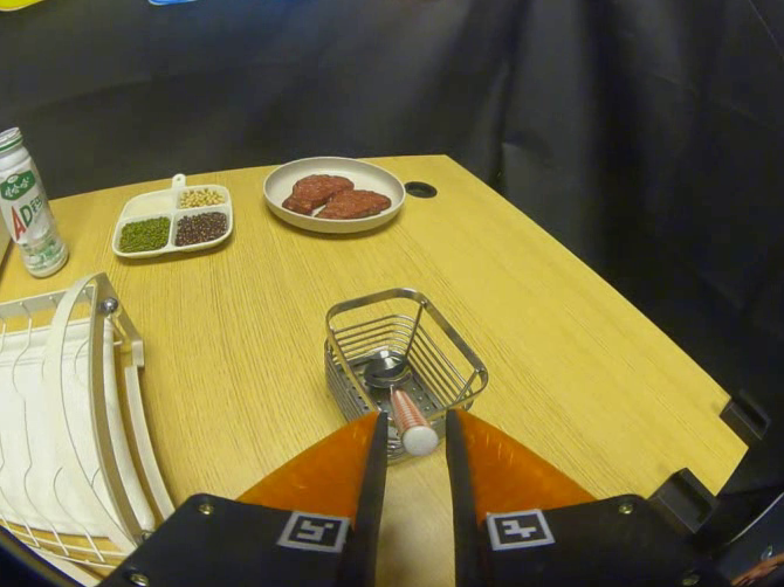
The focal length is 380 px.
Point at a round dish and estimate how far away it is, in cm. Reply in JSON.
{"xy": [372, 178], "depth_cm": 54.4}
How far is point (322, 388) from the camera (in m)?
0.269
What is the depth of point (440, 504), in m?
0.209
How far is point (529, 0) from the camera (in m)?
0.739
